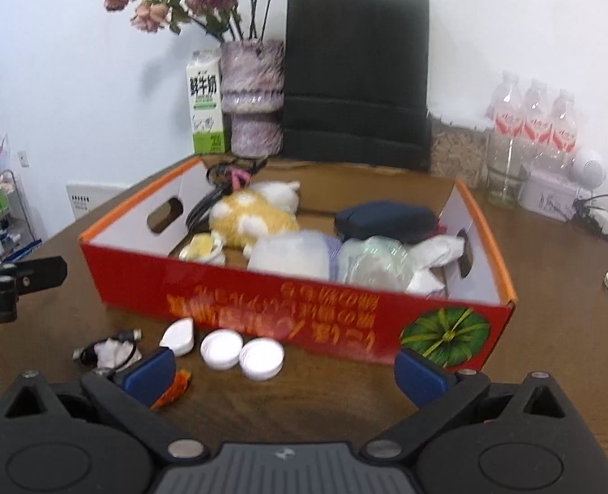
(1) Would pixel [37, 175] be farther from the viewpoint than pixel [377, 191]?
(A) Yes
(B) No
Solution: (A)
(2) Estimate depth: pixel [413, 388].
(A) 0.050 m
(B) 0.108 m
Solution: (B)
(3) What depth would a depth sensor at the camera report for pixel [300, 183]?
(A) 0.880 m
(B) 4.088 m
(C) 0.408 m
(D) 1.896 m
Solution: (C)
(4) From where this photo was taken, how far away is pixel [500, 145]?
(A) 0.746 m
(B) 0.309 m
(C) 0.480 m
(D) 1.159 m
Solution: (C)
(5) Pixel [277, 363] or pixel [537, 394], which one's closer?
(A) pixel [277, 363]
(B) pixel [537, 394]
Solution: (B)
